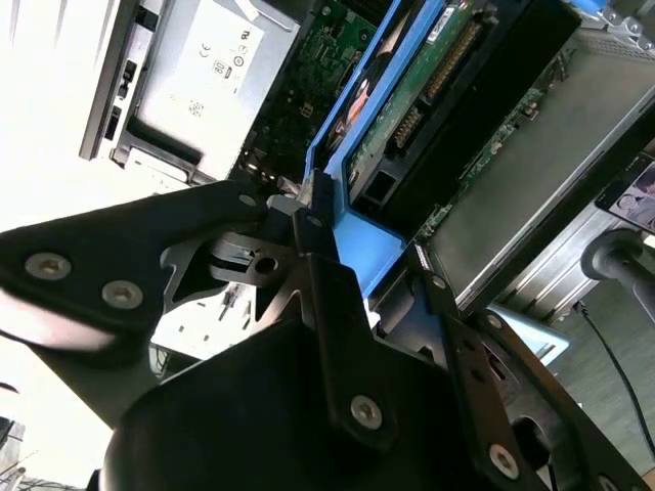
The point at column 272, row 218 and the point at column 510, row 165 differ in depth, and the closer of them is the point at column 272, row 218.
Depth comparison of the point at column 309, row 26 and the point at column 19, row 299: the farther is the point at column 309, row 26.
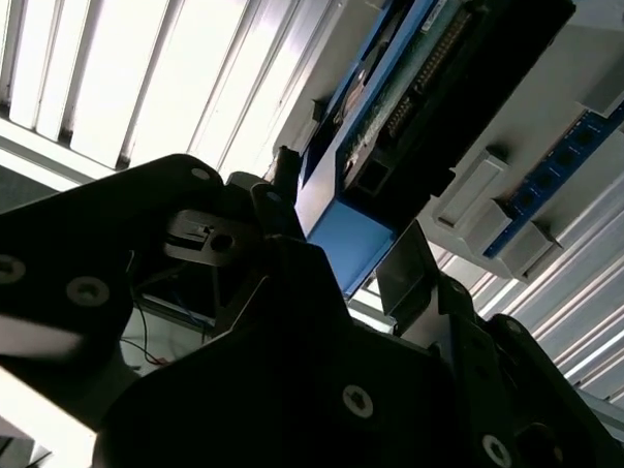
The point at column 616, row 304 and the point at column 246, row 100 differ in depth, and the closer of them is the point at column 246, row 100.
Depth comparison of the point at column 292, row 177 and the point at column 356, row 330: the farther is the point at column 292, row 177.
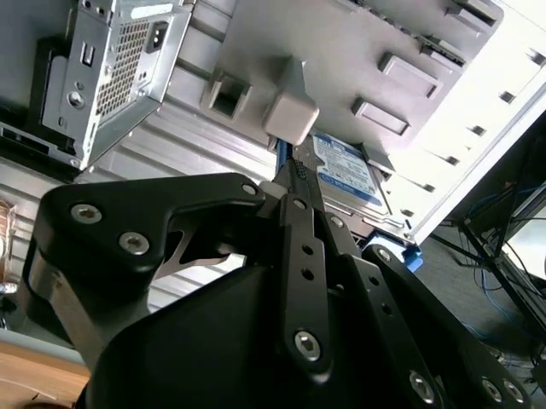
The point at column 16, row 387 and the point at column 477, row 304 differ in depth, and the closer of them is the point at column 16, row 387.
Depth comparison of the point at column 298, row 80 and the point at column 462, row 77: the farther is the point at column 462, row 77.
